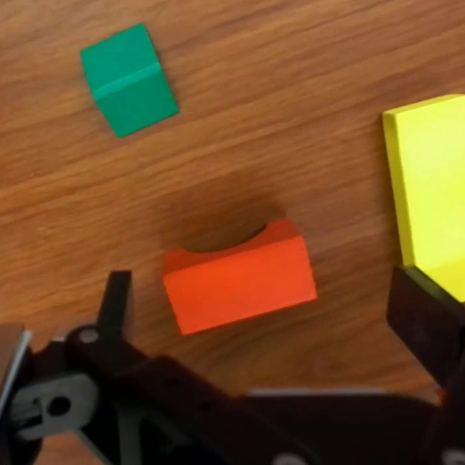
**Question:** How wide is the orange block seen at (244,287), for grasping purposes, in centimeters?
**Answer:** It measures about 3.2 cm.

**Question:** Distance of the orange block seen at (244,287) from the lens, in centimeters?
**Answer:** Maybe 20.0 cm.

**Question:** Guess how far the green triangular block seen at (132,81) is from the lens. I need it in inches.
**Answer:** The green triangular block seen at (132,81) sits about 7.3 in away.

